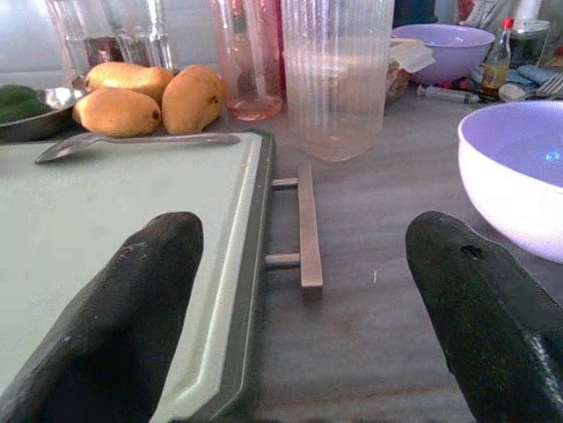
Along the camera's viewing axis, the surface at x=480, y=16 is 552 millimeters out.
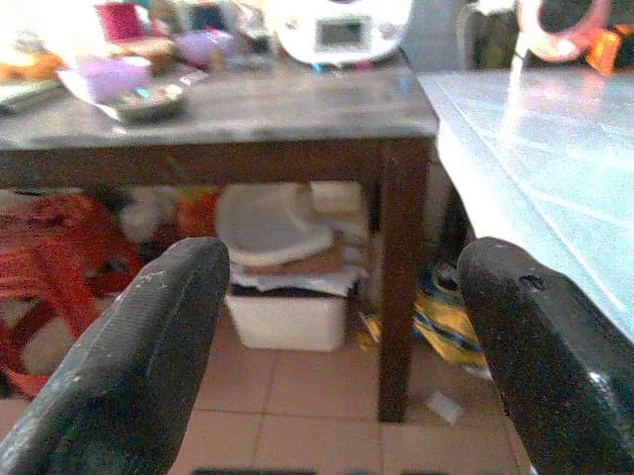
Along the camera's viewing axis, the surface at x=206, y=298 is 84 millimeters out.
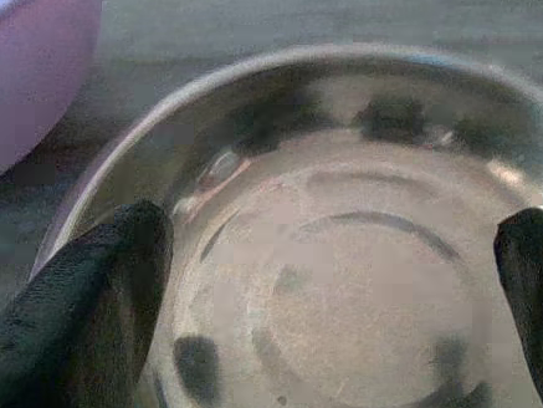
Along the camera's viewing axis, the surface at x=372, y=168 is 154 millimeters out.
